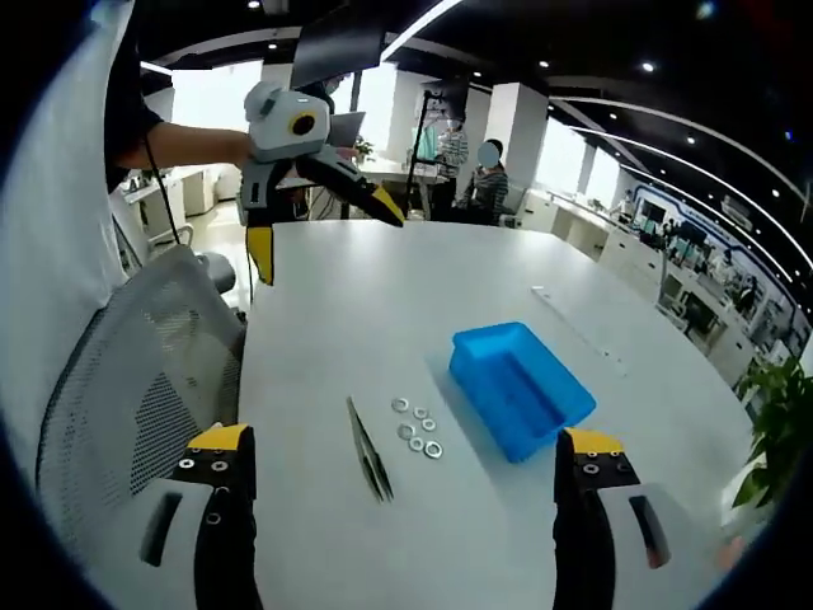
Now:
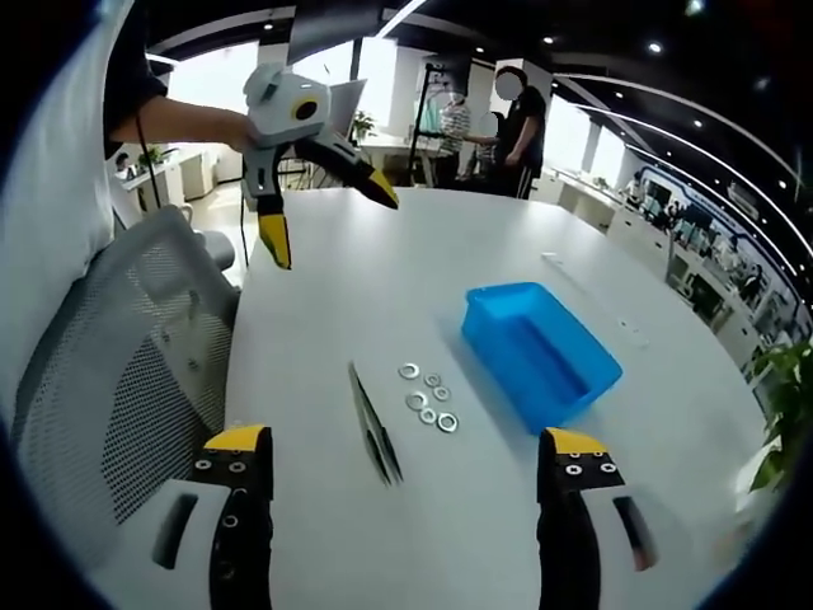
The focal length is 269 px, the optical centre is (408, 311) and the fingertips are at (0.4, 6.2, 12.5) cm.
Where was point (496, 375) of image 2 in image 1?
[478, 409]
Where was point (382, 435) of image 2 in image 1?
[376, 460]
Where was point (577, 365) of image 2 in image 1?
[555, 398]
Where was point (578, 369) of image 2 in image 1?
[556, 402]
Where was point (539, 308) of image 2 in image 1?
[521, 345]
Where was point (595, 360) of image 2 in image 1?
[571, 394]
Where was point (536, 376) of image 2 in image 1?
[512, 412]
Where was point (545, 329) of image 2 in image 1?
[527, 365]
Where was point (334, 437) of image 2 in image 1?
[334, 461]
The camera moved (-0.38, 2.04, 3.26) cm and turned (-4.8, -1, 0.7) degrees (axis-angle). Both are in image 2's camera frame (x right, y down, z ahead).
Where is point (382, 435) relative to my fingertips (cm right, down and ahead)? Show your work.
Match in image 1: (376, 460)
Lens distortion: too large to triangulate
Depth by eye: about 20.1 cm
Right of the camera: about -2.1 cm
Down from the camera: about 10.1 cm
Offset = (right, down, depth) - fingertips = (-2.1, 10.1, 20.1) - (0.4, 6.2, 12.5) = (-2.5, 3.9, 7.6) cm
If I closed now, would that point be between the fingertips? no
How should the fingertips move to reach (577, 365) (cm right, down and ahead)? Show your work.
Match in image 1: (555, 398)
Lens distortion: too large to triangulate
Depth by eye: about 27.1 cm
Right of the camera: about 20.2 cm
Down from the camera: about 6.5 cm
Offset = (right, down, depth) - fingertips = (20.2, 6.5, 27.1) - (0.4, 6.2, 12.5) = (19.8, 0.3, 14.6) cm
If I closed now, would that point be between the fingertips? no
